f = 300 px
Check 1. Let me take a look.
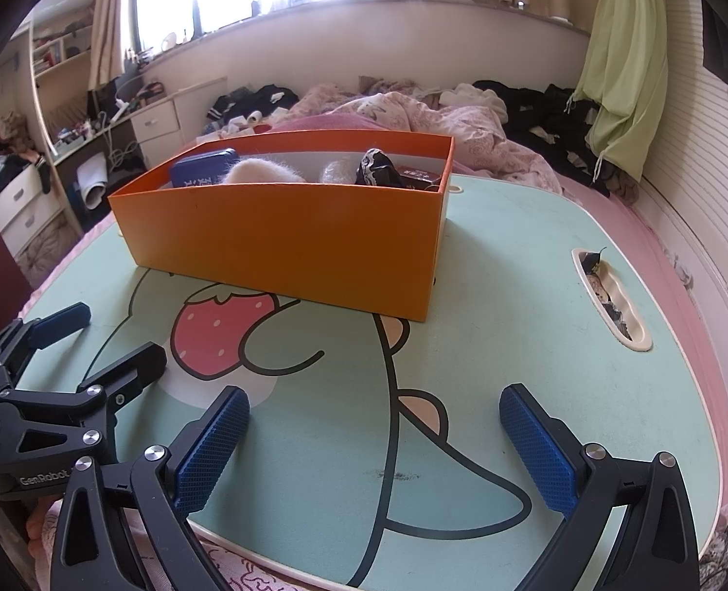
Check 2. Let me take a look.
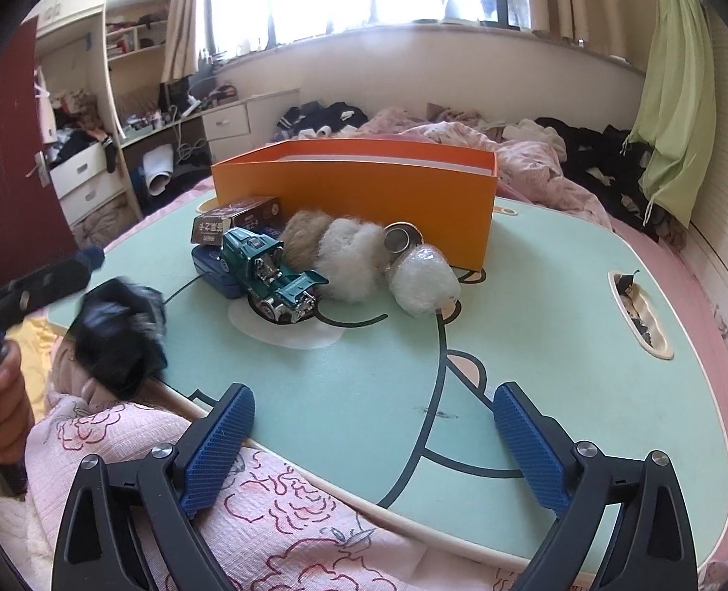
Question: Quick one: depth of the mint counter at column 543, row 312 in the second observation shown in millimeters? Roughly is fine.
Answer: 188 mm.

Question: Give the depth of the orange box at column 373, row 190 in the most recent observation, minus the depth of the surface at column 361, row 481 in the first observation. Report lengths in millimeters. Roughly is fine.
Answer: 92 mm.

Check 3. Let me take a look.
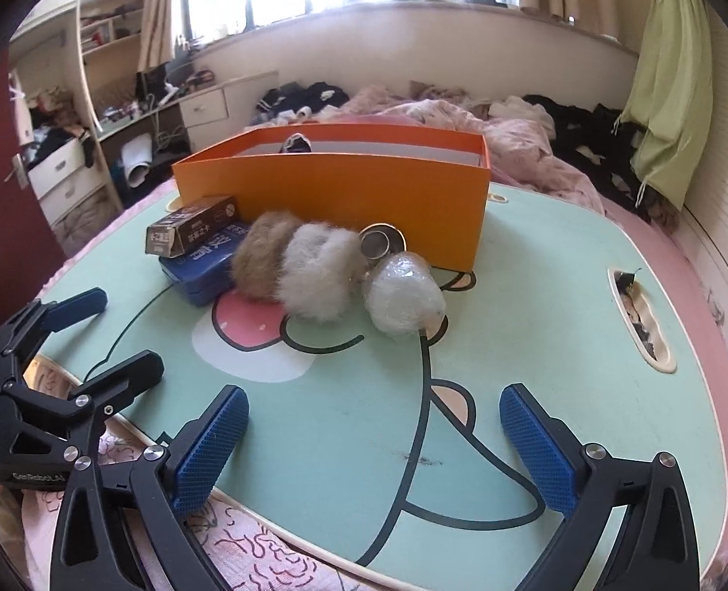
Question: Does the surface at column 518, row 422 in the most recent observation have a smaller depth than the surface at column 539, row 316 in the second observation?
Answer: Yes.

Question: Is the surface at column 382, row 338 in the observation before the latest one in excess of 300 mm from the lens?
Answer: No.

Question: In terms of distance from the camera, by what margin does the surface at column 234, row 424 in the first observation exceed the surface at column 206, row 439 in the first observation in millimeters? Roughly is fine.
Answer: 26 mm.

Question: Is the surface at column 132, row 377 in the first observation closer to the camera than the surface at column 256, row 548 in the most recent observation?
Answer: No.

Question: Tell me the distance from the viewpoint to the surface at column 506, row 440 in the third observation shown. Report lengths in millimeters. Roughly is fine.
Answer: 114 mm.

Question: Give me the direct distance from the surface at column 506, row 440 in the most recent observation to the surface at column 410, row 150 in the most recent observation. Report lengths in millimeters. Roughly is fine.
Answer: 254 mm.

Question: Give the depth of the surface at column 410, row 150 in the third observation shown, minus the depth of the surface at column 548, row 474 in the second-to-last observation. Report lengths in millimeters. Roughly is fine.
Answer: 198 mm.

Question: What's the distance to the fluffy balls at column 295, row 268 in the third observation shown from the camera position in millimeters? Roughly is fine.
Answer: 146 mm.

